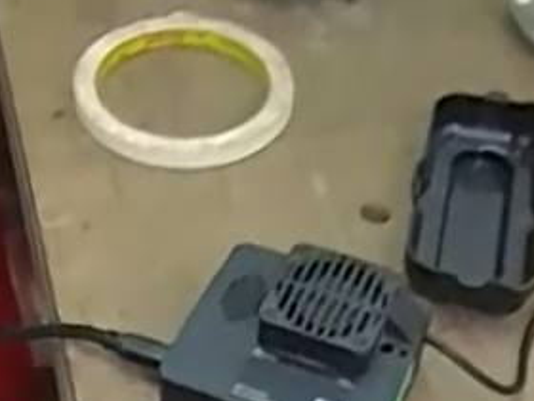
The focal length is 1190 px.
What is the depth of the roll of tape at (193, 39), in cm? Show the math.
Edges: (72, 91), (294, 91)
Actual span ≈ 10.0 cm
Apparent span = 294 - 72 = 222 px
Distance from the camera = focal length × actual span / apparent span = 1190 × 10.0 / 222 = 53.6 cm
